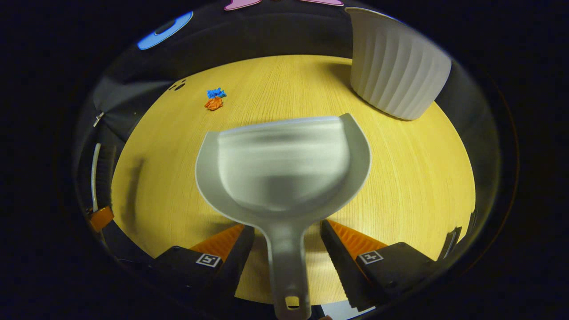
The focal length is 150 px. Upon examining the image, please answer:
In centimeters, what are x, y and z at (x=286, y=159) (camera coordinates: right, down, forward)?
(0.2, -0.5, 17.2)

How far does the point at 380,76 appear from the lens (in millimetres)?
143

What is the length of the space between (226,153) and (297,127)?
0.104 meters

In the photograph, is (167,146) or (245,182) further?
(167,146)

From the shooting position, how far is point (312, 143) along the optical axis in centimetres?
17.6

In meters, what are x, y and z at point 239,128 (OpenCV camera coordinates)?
(-0.063, -0.056, 0.185)

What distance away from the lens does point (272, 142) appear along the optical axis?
18.1 centimetres

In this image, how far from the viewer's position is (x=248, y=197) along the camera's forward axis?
156mm

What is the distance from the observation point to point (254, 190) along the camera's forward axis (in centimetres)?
15.9

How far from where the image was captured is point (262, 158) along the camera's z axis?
0.175m

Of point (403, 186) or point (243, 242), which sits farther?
point (403, 186)

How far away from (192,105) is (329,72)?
14.28 inches

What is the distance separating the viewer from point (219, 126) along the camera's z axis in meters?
0.219

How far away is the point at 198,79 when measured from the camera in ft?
1.200

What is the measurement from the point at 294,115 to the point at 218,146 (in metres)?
0.128

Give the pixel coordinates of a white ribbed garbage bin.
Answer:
(395, 74)

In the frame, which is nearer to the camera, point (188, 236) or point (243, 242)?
point (243, 242)

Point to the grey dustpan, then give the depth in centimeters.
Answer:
(284, 169), 16.7 centimeters

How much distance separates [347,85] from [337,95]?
0.065m
